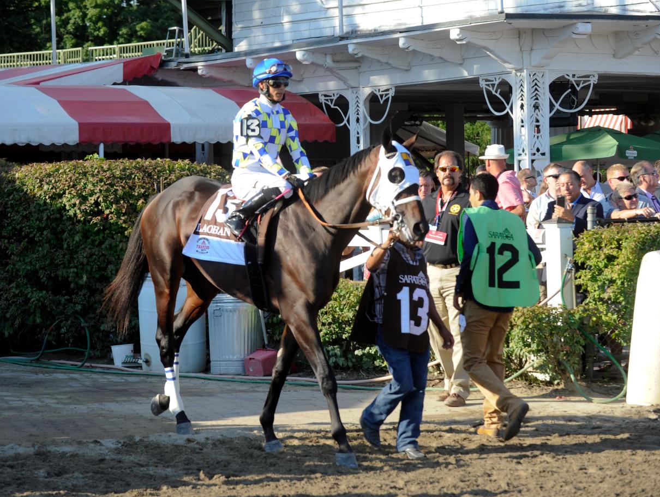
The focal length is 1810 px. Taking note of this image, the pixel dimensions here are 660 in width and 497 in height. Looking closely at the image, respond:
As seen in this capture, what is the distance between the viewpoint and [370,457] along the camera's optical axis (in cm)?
1112

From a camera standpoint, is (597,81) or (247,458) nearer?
(247,458)

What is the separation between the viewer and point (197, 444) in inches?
462

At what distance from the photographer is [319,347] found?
1126cm

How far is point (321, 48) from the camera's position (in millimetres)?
28559

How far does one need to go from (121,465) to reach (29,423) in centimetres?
243

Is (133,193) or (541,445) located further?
(133,193)

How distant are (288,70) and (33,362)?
7001 millimetres

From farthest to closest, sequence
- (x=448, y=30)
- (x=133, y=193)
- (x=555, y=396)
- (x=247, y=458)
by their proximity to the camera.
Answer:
1. (x=448, y=30)
2. (x=133, y=193)
3. (x=555, y=396)
4. (x=247, y=458)

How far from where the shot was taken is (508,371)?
15.9 m

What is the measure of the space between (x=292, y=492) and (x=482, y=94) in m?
26.9

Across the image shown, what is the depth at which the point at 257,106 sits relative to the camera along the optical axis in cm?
1241

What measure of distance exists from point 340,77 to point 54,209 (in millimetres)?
11792

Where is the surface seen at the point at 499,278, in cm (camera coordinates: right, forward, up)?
(112, 1198, -20)

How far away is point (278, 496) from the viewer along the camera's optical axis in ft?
31.2

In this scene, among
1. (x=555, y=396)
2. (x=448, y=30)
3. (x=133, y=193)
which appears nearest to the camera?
(x=555, y=396)

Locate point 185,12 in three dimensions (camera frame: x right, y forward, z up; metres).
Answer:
(-2.65, 33.18, 4.33)

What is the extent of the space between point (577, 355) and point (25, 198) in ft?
21.5

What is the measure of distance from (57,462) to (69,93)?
19.4m

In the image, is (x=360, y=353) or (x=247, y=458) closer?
(x=247, y=458)

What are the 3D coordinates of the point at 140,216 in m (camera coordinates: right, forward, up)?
(-1.53, 14.59, 0.26)

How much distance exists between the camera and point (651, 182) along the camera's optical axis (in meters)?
18.5

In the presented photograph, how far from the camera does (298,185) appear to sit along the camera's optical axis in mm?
11820
